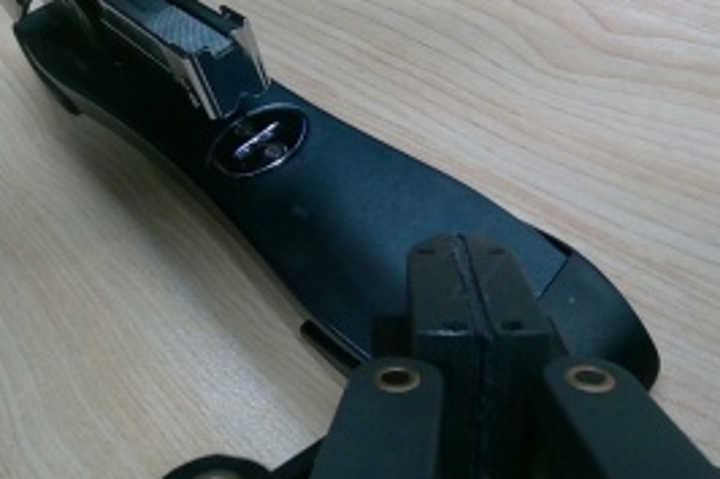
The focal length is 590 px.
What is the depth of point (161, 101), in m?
0.17
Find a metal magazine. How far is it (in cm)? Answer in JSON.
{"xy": [169, 36], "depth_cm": 14.0}
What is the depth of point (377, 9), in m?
0.22
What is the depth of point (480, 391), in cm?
7.4
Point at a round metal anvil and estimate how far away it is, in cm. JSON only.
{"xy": [255, 142], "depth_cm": 15.4}
